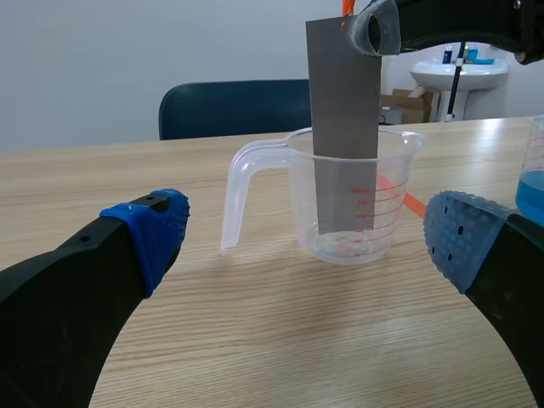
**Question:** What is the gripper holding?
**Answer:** Nothing

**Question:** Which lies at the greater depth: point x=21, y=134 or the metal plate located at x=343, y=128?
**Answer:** point x=21, y=134

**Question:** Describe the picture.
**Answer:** A clear plastic measuring jug with a flat grey metal plate standing in it sits on a light wooden table between two gripper fingers, with a dark chair back and a white sink behind.

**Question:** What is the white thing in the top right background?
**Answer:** A sink

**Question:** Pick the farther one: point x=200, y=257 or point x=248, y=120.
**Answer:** point x=248, y=120

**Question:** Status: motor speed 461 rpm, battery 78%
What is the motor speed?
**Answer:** The motor speed is 461 rpm.

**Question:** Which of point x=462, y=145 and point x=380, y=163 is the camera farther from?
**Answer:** point x=462, y=145

